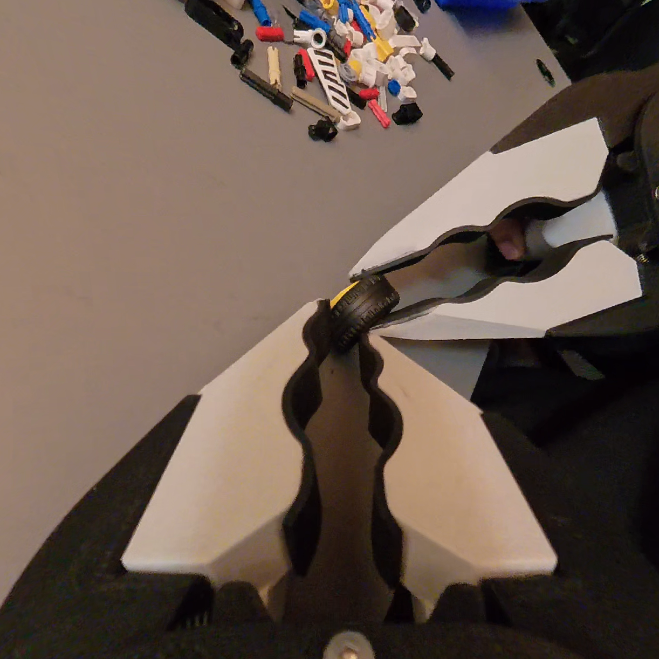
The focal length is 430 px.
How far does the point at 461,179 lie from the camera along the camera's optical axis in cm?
15.2

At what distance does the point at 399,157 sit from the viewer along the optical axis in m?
0.249

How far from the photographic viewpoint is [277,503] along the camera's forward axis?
0.072m

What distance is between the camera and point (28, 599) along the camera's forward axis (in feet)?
0.195

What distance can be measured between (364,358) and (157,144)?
4.16 inches

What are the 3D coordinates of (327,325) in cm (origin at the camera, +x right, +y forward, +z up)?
(0.0, 14.3, 0.1)

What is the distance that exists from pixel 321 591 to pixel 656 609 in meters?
0.099

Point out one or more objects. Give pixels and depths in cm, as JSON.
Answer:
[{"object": "yellow hub", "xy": [342, 294], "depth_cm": 15.0}, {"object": "grey desk", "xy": [6, 238], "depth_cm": 12.2}]

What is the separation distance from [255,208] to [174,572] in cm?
13.9

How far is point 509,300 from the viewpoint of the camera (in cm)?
15.1

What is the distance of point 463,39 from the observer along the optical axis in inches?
14.72

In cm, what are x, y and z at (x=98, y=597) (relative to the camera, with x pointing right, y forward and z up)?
(-3.1, 5.9, -3.7)

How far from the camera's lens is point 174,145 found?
164mm

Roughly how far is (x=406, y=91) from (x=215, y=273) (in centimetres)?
19.2

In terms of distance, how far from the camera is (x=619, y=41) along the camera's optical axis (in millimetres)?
1875
